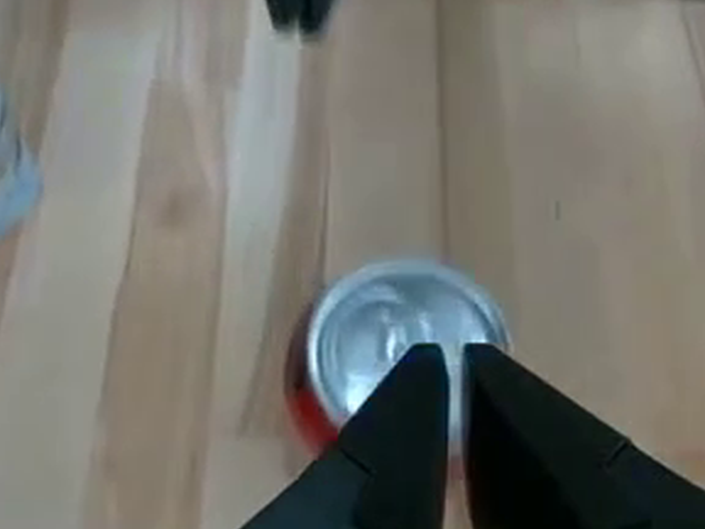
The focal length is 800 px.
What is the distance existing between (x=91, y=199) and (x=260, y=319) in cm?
9.4

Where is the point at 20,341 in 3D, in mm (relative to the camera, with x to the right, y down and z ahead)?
(-133, 31, 326)

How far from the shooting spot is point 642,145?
1.285 ft

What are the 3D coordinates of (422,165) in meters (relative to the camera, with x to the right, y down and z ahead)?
(0.033, -0.047, 0.377)

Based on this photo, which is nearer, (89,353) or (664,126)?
(89,353)

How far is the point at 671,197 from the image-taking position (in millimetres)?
380

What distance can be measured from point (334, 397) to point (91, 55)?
0.262 metres

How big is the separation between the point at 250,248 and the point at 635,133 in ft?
0.660

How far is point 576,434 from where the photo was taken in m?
0.076

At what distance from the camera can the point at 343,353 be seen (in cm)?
20.6

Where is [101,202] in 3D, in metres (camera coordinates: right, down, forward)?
(-0.110, -0.028, 0.356)

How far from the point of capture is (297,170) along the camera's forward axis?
14.62 inches

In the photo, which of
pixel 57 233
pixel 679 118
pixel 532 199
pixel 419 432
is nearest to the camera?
pixel 419 432

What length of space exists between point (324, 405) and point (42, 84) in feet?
0.842

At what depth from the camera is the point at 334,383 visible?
20.3cm

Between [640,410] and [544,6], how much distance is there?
22.5 centimetres

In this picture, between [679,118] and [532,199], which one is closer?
[532,199]

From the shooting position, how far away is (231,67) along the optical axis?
1.291ft

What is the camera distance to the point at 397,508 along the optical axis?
63 millimetres

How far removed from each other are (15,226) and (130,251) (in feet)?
0.165

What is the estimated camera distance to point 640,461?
7.1 cm

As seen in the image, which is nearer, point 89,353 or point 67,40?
point 89,353

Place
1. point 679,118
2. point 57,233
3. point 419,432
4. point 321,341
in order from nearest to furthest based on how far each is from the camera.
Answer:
point 419,432 < point 321,341 < point 57,233 < point 679,118
